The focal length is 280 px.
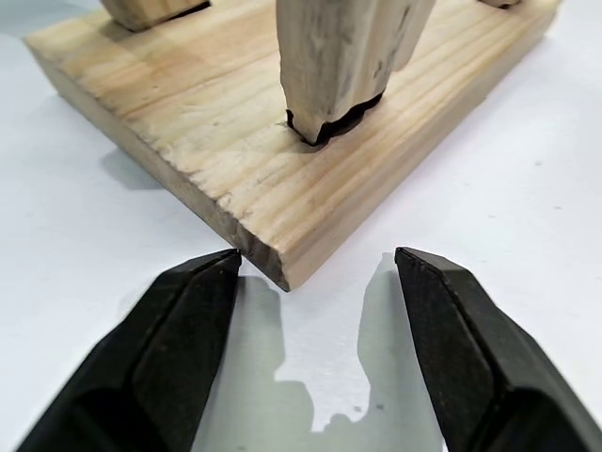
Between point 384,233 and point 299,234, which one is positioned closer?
point 299,234

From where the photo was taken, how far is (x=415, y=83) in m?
0.125

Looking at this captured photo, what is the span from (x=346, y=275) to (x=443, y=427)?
0.054 metres

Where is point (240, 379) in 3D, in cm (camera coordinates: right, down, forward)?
(-2.1, 4.3, 8.9)

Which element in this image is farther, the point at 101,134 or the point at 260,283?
the point at 101,134

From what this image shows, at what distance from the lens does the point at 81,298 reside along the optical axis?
3.88 inches

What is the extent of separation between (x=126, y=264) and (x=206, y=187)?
0.146ft

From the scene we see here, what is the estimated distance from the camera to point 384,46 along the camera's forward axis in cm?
8.4

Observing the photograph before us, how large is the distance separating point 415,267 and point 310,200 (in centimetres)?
3.8

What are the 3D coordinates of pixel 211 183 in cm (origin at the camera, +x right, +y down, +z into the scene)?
(-3.2, -1.9, 9.4)

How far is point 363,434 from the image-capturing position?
0.270 ft

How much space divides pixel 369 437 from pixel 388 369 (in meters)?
0.020

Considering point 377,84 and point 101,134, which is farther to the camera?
point 101,134

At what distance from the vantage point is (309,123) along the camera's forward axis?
0.096 meters

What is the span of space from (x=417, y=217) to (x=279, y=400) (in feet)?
0.289

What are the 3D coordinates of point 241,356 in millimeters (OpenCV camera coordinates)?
(-22, 37, 92)

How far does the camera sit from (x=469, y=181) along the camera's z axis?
0.438ft

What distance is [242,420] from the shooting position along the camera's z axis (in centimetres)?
8.3

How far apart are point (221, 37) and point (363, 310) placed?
0.473 ft

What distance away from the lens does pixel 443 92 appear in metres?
0.123

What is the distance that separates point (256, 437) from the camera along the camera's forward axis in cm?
8.1
